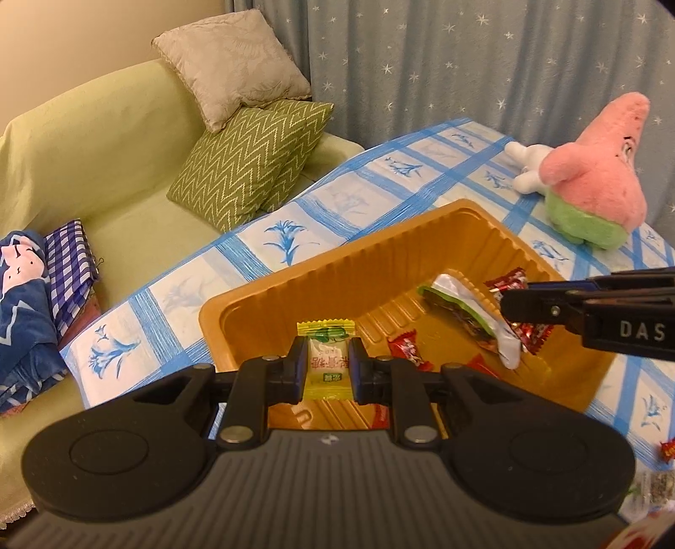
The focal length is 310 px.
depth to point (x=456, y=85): 26.6 inches.
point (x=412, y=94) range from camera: 31.0 inches.
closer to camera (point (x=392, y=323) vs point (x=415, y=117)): Point (x=392, y=323).
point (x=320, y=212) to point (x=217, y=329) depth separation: 7.4 inches.
